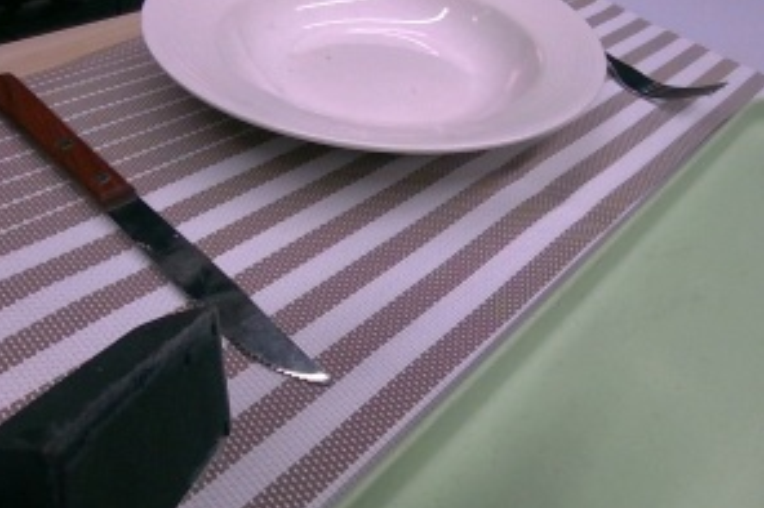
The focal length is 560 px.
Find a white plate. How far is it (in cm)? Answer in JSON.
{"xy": [414, 65], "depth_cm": 29.5}
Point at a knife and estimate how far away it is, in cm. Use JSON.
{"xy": [189, 269], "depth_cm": 19.1}
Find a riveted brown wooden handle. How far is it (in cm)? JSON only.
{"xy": [3, 88], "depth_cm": 23.1}
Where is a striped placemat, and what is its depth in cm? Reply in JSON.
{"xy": [398, 254], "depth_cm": 21.3}
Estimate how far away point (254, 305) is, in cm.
18.6
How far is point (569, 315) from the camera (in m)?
0.200
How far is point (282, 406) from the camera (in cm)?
16.6
